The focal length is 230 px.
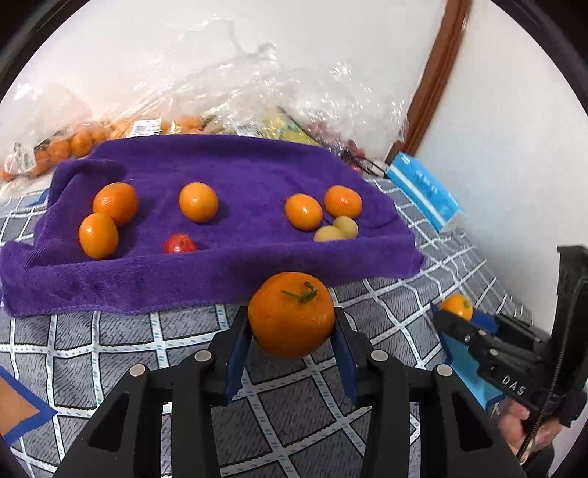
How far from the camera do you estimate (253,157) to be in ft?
0.921

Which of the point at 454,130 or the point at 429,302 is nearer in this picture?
the point at 429,302

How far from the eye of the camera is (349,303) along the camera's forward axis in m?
0.172

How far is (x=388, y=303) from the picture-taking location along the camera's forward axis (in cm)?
18.1

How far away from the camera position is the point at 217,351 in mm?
79

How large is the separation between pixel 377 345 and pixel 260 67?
0.429 m

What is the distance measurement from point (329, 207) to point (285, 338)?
0.541 feet

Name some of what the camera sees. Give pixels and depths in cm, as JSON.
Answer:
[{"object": "purple towel", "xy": [228, 173], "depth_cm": 25.0}, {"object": "red fruit", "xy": [179, 243], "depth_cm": 13.2}, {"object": "stemmed orange", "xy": [291, 319], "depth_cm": 9.3}]

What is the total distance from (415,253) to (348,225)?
9.7cm

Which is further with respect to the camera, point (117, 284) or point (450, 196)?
point (450, 196)

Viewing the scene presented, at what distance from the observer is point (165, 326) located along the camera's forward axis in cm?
11.4

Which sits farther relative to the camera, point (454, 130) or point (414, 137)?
point (414, 137)

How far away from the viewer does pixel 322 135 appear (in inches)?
13.55

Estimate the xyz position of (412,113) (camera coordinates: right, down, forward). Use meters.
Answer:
(0.356, -0.414, 0.492)

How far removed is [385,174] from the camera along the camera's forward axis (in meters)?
0.392

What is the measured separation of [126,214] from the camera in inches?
5.61

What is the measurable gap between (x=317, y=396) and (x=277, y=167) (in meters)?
0.273

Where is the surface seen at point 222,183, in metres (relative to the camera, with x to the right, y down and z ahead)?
(-0.074, -0.079, 0.231)
